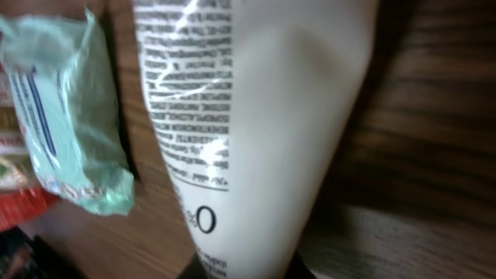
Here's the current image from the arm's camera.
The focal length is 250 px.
**Question:** Should the robot shift its gripper right or left to make more space between the gripper and the green packet?
**Answer:** right

**Question:** Look at the green packet: is the tube to its left or its right in the photo?
**Answer:** right

**Question:** Imagine the robot picked up the tube and placed it at the green packet. Would it have moved the object closer to the camera or farther from the camera?
**Answer:** farther

